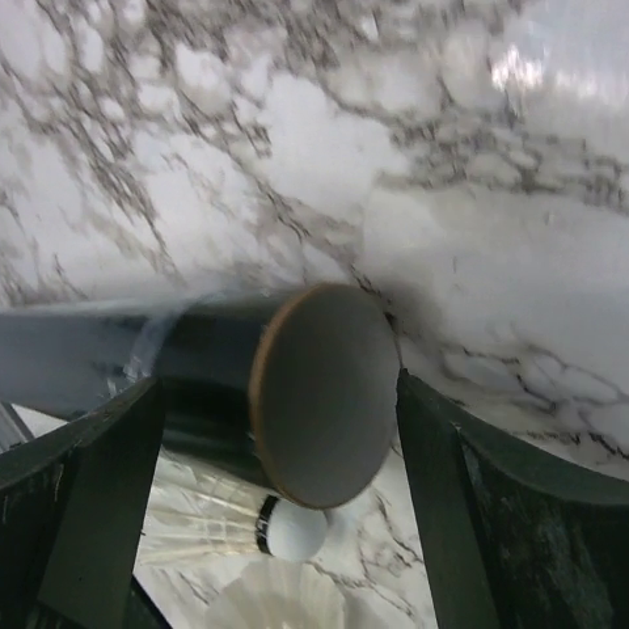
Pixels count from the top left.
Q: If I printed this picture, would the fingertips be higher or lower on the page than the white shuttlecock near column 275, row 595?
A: Higher.
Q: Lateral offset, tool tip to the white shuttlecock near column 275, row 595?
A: Left by 0.6cm.
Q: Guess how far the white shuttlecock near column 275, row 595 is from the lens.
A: 25.0cm.
